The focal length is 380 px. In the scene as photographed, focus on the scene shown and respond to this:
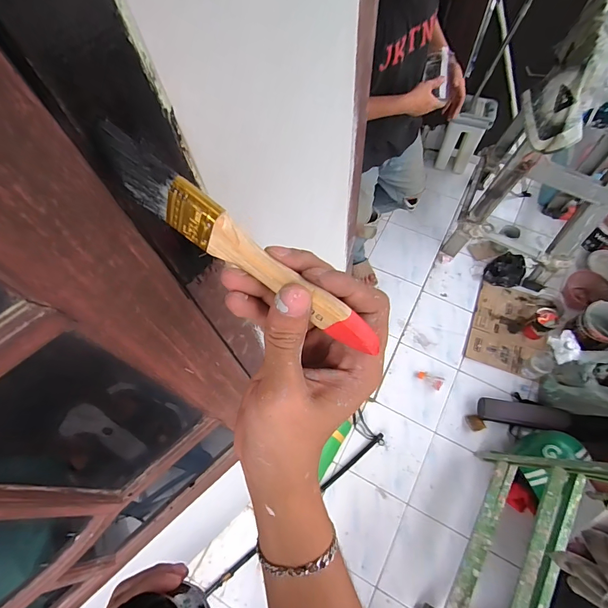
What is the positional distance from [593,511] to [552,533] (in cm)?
25.6

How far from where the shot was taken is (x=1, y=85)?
0.448ft

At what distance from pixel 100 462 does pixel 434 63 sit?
153.3 centimetres

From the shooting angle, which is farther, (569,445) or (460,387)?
(460,387)

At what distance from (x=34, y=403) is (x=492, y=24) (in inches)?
94.19

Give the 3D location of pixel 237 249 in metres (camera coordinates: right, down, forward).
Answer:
(-0.033, -0.027, 0.188)

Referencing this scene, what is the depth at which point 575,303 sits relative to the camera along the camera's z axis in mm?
1686

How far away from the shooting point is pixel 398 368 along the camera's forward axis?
1.660 m

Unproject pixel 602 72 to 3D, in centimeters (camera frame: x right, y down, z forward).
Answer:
(80.4, -62.4, 101.3)

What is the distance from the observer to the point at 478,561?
1.142 meters

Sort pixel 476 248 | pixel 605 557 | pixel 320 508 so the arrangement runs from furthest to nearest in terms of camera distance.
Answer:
pixel 476 248 → pixel 605 557 → pixel 320 508

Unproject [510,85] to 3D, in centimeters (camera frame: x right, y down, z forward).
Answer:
(89.4, -94.7, 163.0)

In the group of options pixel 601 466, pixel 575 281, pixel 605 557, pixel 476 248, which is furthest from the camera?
pixel 476 248

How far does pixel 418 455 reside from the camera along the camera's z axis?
148.6 centimetres

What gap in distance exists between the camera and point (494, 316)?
1.763 m

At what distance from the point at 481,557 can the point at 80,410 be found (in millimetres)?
1369

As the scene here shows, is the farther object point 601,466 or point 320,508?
point 601,466

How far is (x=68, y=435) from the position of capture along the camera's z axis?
1.250m

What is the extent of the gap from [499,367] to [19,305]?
5.891 ft

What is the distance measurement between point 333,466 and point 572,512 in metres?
0.766

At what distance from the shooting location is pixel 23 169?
0.158 meters

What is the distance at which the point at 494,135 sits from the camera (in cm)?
178.5

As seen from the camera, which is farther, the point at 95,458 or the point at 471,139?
the point at 471,139
